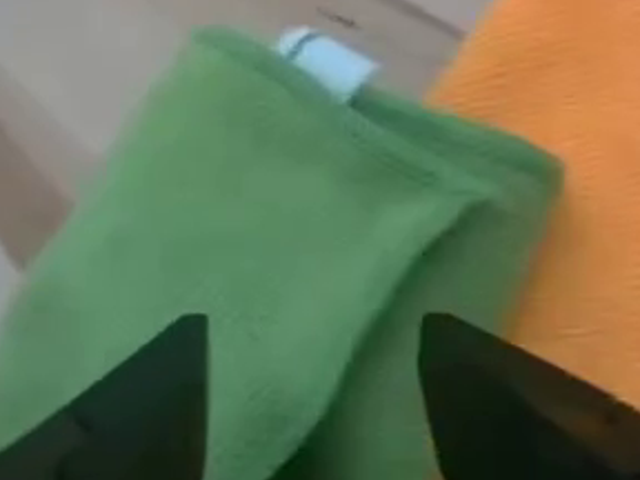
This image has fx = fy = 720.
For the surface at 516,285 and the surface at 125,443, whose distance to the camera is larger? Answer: surface at 516,285
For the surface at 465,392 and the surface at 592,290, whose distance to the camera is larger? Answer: surface at 592,290
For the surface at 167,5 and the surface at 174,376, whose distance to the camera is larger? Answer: surface at 167,5
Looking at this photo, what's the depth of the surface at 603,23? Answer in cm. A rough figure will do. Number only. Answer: 15
